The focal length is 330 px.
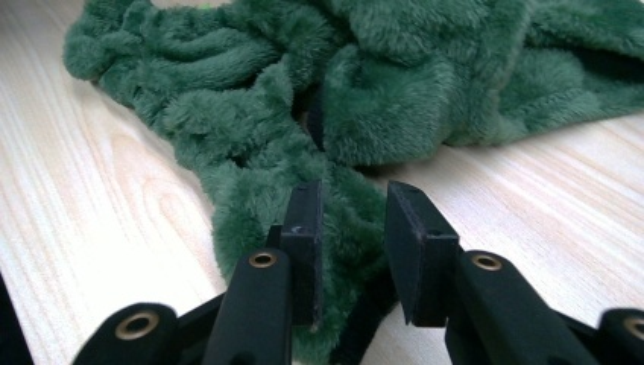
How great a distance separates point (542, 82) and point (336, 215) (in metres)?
0.133

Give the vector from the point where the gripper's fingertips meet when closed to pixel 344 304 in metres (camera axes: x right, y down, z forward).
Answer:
(-0.002, 0.028, -0.019)

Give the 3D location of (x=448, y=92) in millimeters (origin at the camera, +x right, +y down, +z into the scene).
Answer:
(51, -36, 132)

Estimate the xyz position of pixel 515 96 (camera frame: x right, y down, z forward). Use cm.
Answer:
(9.5, -4.2, 16.1)

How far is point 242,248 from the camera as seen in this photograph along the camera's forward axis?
101 mm

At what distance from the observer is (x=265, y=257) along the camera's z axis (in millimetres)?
69

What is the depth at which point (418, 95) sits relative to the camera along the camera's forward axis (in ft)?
0.431

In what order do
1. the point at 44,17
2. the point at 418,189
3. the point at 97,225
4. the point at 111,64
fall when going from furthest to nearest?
1. the point at 44,17
2. the point at 111,64
3. the point at 97,225
4. the point at 418,189

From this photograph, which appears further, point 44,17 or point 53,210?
point 44,17

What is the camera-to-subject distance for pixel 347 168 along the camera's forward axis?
4.99 inches

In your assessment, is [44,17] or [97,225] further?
[44,17]

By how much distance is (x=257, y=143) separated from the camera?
0.134 metres

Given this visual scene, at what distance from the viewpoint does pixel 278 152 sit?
0.133 metres

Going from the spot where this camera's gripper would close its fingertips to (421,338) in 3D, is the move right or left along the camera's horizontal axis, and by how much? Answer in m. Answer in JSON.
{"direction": "right", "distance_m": 0.028}

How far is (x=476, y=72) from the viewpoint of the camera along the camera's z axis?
13.5 cm

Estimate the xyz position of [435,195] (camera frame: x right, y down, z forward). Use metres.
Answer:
(0.051, 0.006, 0.148)

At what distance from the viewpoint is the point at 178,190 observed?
15.8cm

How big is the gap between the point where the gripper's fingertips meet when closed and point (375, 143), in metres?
0.033

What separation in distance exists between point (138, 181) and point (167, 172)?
0.57 inches

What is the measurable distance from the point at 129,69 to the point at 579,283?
230mm

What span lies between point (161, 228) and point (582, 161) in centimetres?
19.5

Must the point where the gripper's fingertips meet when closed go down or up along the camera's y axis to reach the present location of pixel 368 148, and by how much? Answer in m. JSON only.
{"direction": "up", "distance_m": 0.020}

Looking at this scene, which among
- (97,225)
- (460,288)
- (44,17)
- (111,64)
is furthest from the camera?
(44,17)

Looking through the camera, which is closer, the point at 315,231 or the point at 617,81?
the point at 315,231

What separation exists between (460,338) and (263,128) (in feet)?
0.332

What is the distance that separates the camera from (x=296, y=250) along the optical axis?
2.80 inches

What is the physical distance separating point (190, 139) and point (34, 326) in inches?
3.82
